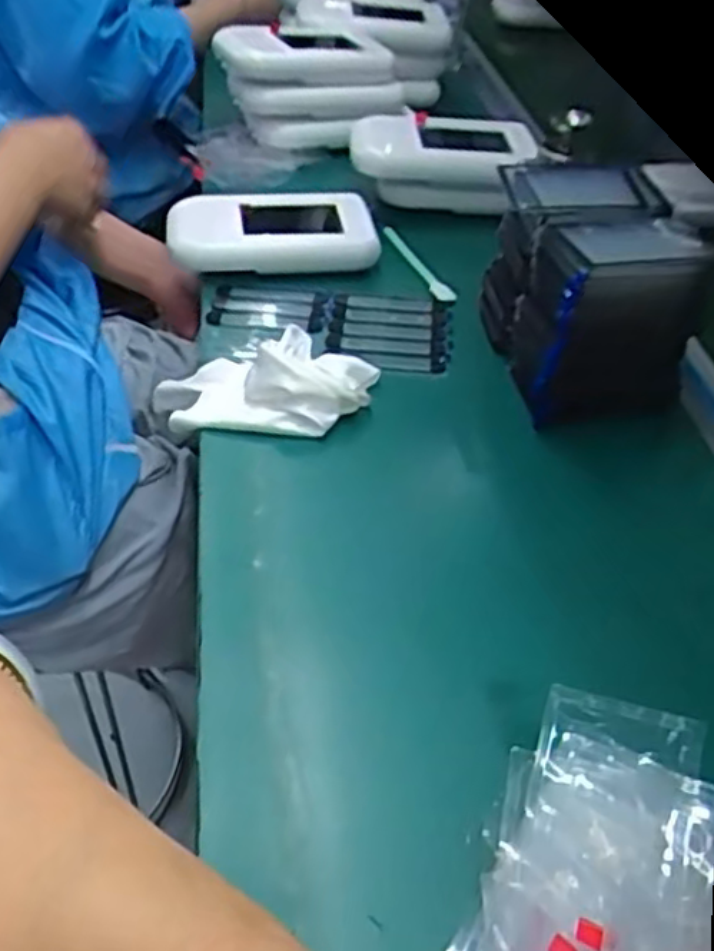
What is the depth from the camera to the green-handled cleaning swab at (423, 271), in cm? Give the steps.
Edge pixels: (381, 228), (454, 304)
Real span parallel to the image plane ≈ 8.0 cm
Span in pixels = √((454 - 381)² + (304 - 228)²) = 105 px
Focal length ≈ 880 px
Depth = focal length · real span / span in pixels = 880 · 8.0 / 105 = 67.0 cm
